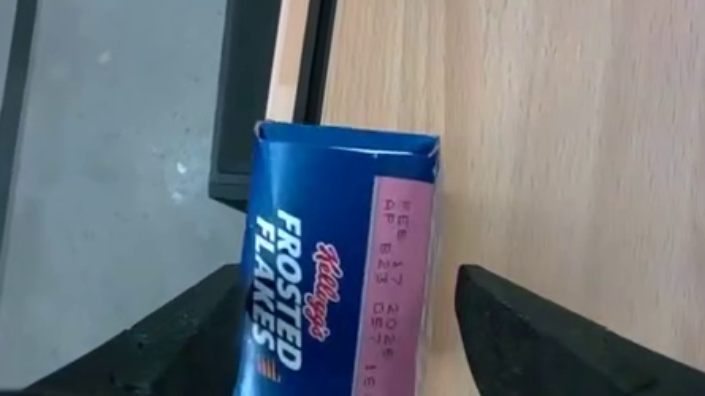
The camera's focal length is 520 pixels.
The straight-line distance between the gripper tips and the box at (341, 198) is 20 millimetres.
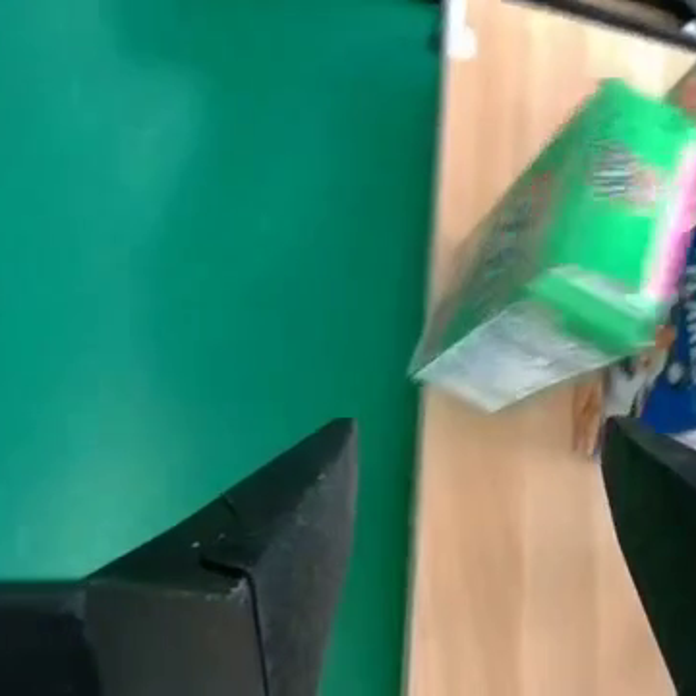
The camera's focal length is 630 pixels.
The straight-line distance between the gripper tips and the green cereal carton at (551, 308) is 64 millimetres.
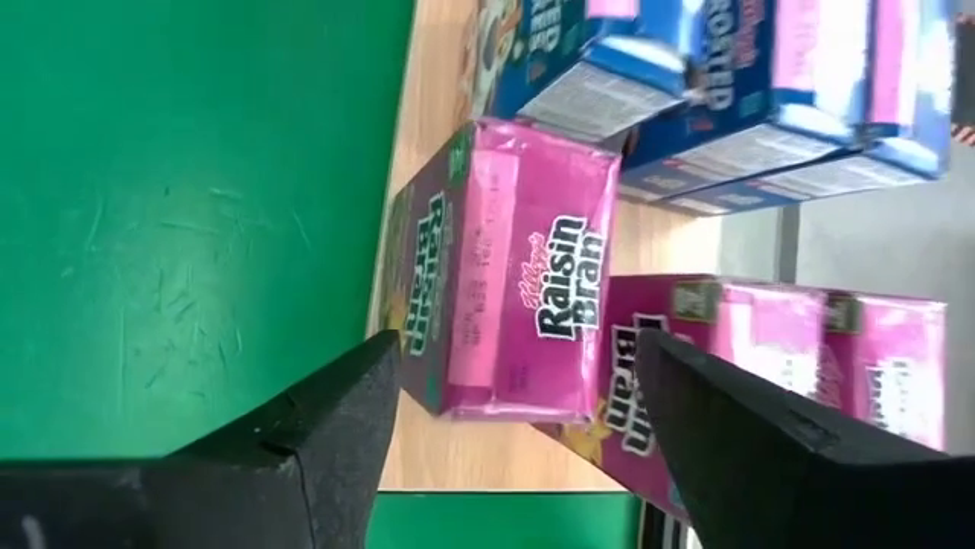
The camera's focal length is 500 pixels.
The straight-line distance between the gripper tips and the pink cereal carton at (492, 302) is 16 millimetres.
